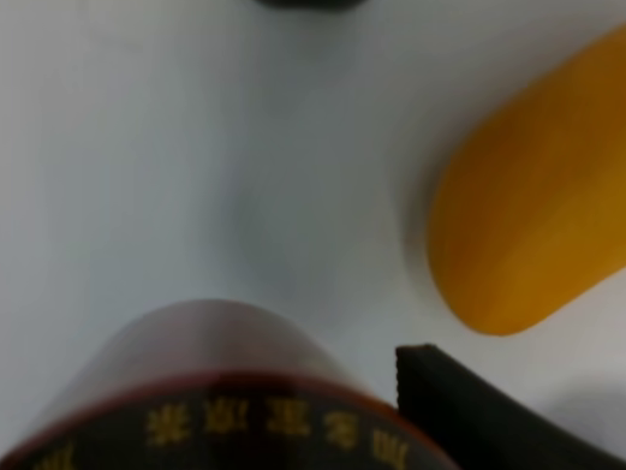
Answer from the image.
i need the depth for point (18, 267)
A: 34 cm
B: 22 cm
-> B
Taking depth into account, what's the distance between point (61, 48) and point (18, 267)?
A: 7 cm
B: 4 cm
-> A
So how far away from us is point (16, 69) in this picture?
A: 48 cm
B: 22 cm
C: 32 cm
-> B
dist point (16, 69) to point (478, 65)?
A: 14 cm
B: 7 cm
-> A
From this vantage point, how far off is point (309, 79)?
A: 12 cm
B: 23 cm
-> B
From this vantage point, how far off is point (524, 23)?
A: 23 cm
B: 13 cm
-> A
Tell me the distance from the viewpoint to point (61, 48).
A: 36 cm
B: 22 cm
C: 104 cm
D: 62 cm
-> B
